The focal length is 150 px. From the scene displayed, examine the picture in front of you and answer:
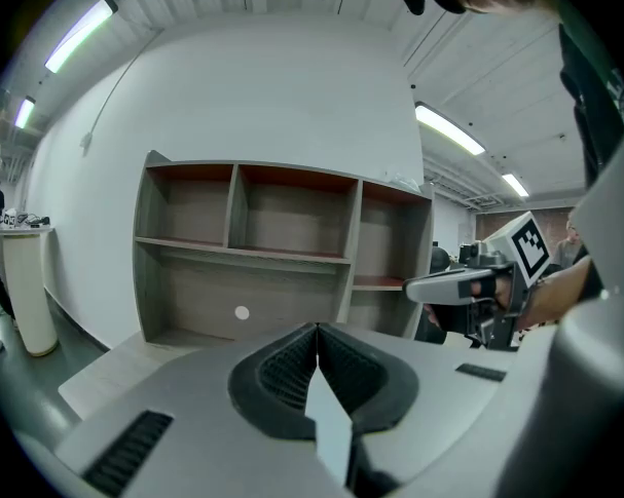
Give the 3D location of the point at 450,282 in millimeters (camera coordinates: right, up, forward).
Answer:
(140, -34, 124)

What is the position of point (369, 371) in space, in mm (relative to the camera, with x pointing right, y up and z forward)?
(28, -59, 61)

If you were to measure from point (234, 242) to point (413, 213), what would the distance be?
1.893 ft

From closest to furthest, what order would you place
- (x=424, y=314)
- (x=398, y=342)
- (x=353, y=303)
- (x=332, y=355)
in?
(x=398, y=342), (x=332, y=355), (x=353, y=303), (x=424, y=314)

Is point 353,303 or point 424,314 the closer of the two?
point 353,303

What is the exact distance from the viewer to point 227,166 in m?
0.338

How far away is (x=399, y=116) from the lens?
0.509m

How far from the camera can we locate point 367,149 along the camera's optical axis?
1.642 ft

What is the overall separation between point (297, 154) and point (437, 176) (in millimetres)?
3805

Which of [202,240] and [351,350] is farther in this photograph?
[202,240]

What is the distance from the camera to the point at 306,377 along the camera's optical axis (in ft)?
0.309

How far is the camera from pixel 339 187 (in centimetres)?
43.8

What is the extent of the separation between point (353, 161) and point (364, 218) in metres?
0.207

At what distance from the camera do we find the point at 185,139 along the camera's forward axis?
41.9cm

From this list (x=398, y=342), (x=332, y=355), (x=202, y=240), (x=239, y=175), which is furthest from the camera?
(x=202, y=240)

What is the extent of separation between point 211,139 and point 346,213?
0.554 meters

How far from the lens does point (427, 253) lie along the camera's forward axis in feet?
1.373

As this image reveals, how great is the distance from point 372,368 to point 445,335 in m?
1.202

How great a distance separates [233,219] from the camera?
359mm

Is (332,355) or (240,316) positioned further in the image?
(240,316)

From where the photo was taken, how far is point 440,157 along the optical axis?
2.134 meters

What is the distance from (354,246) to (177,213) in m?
0.585

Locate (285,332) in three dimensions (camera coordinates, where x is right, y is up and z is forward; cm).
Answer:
(-1.7, -5.5, 9.4)
